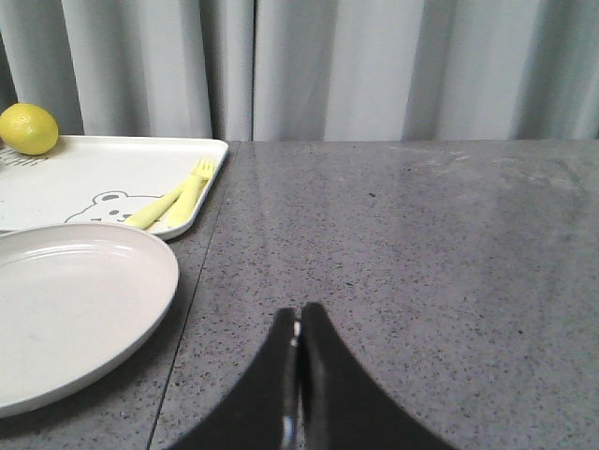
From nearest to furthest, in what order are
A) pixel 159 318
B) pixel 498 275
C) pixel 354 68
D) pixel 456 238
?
pixel 159 318, pixel 498 275, pixel 456 238, pixel 354 68

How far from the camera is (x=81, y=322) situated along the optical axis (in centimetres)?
33.1

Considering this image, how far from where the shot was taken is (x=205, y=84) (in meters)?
0.67

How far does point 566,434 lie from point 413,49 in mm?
522

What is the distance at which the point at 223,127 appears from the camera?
70.6 cm

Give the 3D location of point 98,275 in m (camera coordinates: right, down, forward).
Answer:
(-0.162, 0.050, 0.380)

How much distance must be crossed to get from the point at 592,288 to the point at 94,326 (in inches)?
15.18

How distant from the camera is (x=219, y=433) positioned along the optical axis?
65 mm

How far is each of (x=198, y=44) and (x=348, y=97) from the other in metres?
0.23

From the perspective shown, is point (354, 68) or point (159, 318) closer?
point (159, 318)

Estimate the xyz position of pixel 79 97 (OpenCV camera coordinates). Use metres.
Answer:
(-0.314, -0.169, 0.671)

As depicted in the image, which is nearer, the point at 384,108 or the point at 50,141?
the point at 50,141

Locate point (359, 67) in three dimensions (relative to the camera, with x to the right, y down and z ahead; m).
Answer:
(0.092, -0.212, 0.671)

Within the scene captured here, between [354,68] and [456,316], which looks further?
[354,68]

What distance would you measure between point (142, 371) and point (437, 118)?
23.30 inches

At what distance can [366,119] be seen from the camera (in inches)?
27.67

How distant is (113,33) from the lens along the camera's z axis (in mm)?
652

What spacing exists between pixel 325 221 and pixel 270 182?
0.12 m

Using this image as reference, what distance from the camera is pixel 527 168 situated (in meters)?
0.61

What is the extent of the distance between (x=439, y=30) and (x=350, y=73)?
0.14 metres

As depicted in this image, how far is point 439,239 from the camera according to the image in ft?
1.45

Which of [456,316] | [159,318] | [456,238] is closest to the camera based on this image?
[159,318]

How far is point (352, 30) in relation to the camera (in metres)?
0.65
